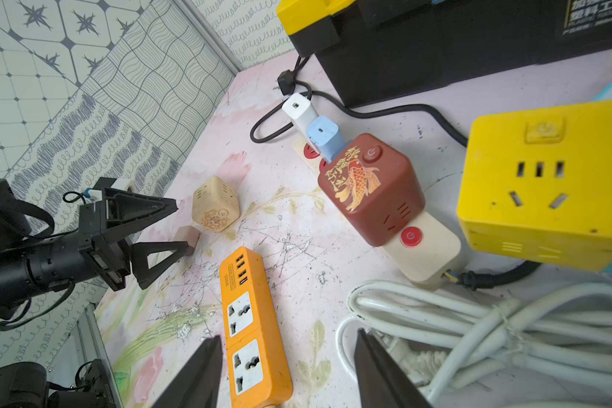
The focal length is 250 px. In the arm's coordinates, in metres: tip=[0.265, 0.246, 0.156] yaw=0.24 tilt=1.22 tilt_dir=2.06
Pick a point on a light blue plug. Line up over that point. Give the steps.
Light blue plug: at (322, 132)
Going straight down, the gripper lands at: (392, 388)
Gap right in the image ≈ 0.002 m
Gap up in the image ≈ 0.200 m
Image right, in the arm's axes = (cos(yaw), sin(yaw)) = (cos(0.24), sin(0.24)) = (0.971, 0.238)
Image up, in the arm's axes = (-sin(yaw), cos(yaw)) = (-0.238, 0.971)
Move = gap right · image right + gap up · image up = 0.002 · (0.971, 0.238) + 0.200 · (-0.238, 0.971) = (-0.046, 0.195) m
Goal = tip + move = (0.265, 0.246) + (-0.046, 0.195) = (0.219, 0.441) m
Distance to move = √((-0.046)² + 0.195²) = 0.200 m
Lined up before moving (within 0.02 m)? 0.200 ≥ 0.02, so no
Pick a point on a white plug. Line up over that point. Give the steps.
White plug: at (297, 106)
Going straight down, the gripper lands at: (392, 388)
Gap right in the image ≈ -0.018 m
Gap up in the image ≈ 0.245 m
Image right, in the arm's axes = (cos(yaw), sin(yaw)) = (cos(0.24), sin(0.24)) = (0.971, 0.238)
Image up, in the arm's axes = (-sin(yaw), cos(yaw)) = (-0.238, 0.971)
Move = gap right · image right + gap up · image up = -0.018 · (0.971, 0.238) + 0.245 · (-0.238, 0.971) = (-0.076, 0.234) m
Goal = tip + move = (0.265, 0.246) + (-0.076, 0.234) = (0.189, 0.480) m
Distance to move = √((-0.076)² + 0.234²) = 0.246 m
Lined up before moving (within 0.02 m)? 0.246 ≥ 0.02, so no
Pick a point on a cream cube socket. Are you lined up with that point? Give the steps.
Cream cube socket: at (216, 203)
Going straight down, the gripper lands at: (392, 388)
Gap right in the image ≈ -0.188 m
Gap up in the image ≈ 0.218 m
Image right, in the arm's axes = (cos(yaw), sin(yaw)) = (cos(0.24), sin(0.24)) = (0.971, 0.238)
Image up, in the arm's axes = (-sin(yaw), cos(yaw)) = (-0.238, 0.971)
Move = gap right · image right + gap up · image up = -0.188 · (0.971, 0.238) + 0.218 · (-0.238, 0.971) = (-0.234, 0.167) m
Goal = tip + move = (0.265, 0.246) + (-0.234, 0.167) = (0.031, 0.413) m
Distance to move = √((-0.234)² + 0.167²) = 0.287 m
Lined up (within 0.02 m)? 0.287 ≥ 0.02, so no
